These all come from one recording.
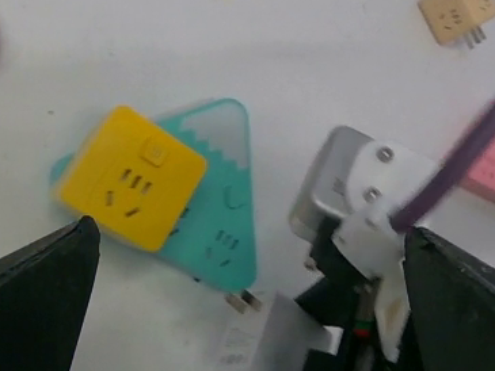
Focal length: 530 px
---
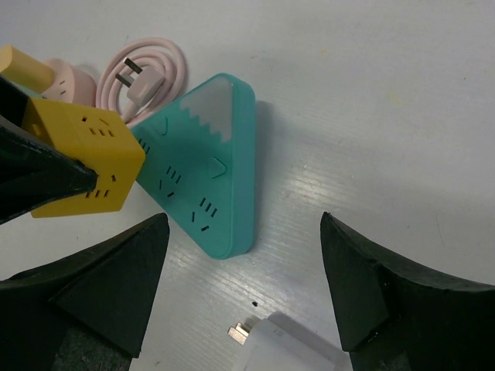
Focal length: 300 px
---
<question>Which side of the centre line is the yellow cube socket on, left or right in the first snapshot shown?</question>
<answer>Left.</answer>
